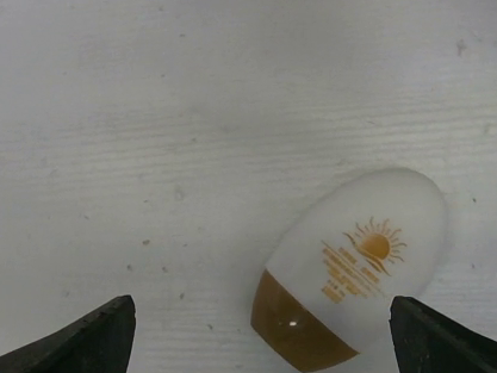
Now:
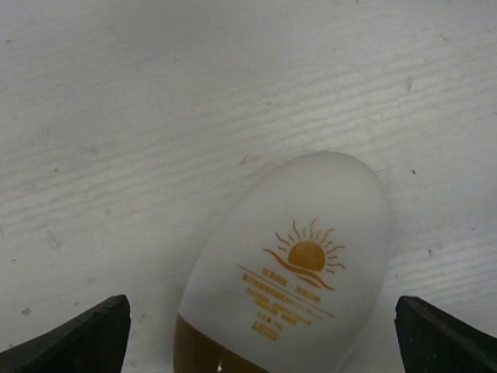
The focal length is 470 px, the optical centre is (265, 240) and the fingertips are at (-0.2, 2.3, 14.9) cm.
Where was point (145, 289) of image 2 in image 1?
[241, 245]
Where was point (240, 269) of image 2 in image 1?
[322, 244]
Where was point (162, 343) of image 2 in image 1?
[243, 290]
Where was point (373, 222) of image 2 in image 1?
[433, 231]
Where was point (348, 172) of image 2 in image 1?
[422, 188]
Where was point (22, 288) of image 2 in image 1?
[146, 224]
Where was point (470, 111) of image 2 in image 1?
out of view
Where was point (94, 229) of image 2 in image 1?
[212, 191]
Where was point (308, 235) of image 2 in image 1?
[380, 229]
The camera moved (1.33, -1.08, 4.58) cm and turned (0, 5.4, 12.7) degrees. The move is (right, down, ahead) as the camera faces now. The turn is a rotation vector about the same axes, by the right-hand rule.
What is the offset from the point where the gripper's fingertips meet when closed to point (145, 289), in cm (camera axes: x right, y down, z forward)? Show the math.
Same point in image 1: (241, 245)
Lens distortion: small
Corrected for the turn = (241, 245) rotated by (0, -5.4, -12.7) degrees = (198, 255)
Disparity in x = 198 - 145 = 53 px
Pixels from centre = 198 - 265 = -67 px
Depth = (focal length * move right - pixels from centre * move ahead) / disparity = (470 * 1.33 - (-67) * 4.58) / 53 = (625.1 - (-306.86)) / 53 = 931.96 / 53 = 17.6 cm
Right of the camera = (x - centre x) * depth / focal length = (145 - 265) * 17.6 / 470 = -4.5 cm
Down from the camera = (y - centre y) * depth / focal length = (289 - 240) * 17.6 / 470 = 1.8 cm
Offset = (right, down, depth) - fingertips = (-4.5, 1.8, 17.6) - (-0.2, 2.3, 14.9) = (-4.3, -0.5, 2.7) cm
Between the fingers? no
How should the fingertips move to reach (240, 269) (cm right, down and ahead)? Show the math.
Same point in image 1: (322, 244)
Lens distortion: small
Corrected for the turn = (322, 244) rotated by (0, -5.4, -12.7) degrees = (277, 236)
Disparity in x = 277 - 240 = 37 px
Pixels from centre = 277 - 265 = 12 px
Depth = (focal length * move right - pixels from centre * move ahead) / disparity = (470 * 1.33 - 12 * 4.58) / 37 = (625.1 - 54.96) / 37 = 570.14 / 37 = 15.4 cm
Right of the camera = (x - centre x) * depth / focal length = (240 - 265) * 15.4 / 470 = -0.8 cm
Down from the camera = (y - centre y) * depth / focal length = (269 - 240) * 15.4 / 470 = 1.0 cm
Offset = (right, down, depth) - fingertips = (-0.8, 1.0, 15.4) - (-0.2, 2.3, 14.9) = (-0.6, -1.3, 0.5) cm
Between the fingers? maybe
